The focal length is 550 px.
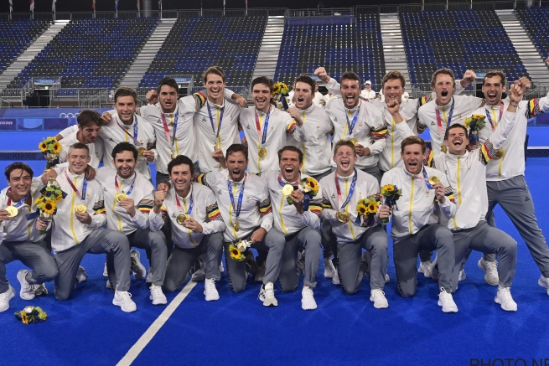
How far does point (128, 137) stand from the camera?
6.19 meters

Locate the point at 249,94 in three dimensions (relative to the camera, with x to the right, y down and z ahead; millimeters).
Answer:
(-1321, -4676, 29044)

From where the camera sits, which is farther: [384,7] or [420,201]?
[384,7]

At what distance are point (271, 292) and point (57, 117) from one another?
21822 millimetres

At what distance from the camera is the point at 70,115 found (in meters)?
24.7

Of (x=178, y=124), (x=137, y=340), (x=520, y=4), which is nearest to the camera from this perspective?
(x=137, y=340)

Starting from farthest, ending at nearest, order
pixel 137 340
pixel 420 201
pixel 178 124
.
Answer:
pixel 178 124 > pixel 420 201 > pixel 137 340

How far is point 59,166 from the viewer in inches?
225

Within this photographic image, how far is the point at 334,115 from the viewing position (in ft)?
20.9

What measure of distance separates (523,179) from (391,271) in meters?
1.69

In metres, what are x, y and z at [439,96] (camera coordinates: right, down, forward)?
(1.77, -0.93, 5.88)

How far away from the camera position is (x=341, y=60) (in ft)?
111

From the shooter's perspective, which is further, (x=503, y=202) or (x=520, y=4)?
(x=520, y=4)

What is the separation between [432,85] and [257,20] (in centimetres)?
3625

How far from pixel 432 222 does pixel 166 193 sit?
266 cm

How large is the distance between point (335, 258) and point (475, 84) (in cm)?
2651

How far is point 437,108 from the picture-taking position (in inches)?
235

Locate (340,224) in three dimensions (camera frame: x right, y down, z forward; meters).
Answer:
(0.66, 0.41, 5.48)

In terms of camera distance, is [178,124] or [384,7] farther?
[384,7]

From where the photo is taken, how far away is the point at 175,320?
4.89 m

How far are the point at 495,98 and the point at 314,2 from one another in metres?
41.5

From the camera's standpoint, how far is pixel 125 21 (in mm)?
41215

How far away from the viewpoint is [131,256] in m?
5.80
